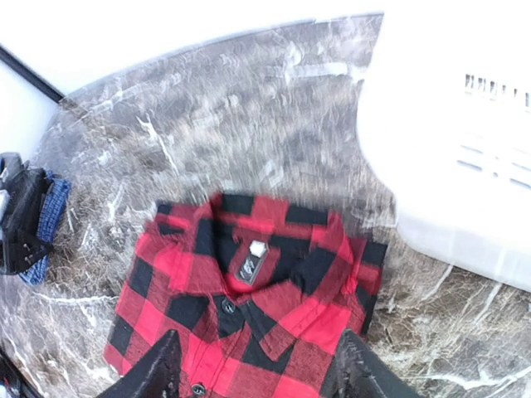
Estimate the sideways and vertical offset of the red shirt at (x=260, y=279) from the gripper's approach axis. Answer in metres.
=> 0.002 right, then 0.077 down
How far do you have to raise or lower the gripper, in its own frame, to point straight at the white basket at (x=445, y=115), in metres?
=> 0.062 up
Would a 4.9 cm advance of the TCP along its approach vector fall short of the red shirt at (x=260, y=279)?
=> Yes.
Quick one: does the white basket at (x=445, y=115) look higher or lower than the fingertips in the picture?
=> Higher.
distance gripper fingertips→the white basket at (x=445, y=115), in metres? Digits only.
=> 0.272
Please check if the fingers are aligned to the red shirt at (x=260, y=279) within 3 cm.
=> No.
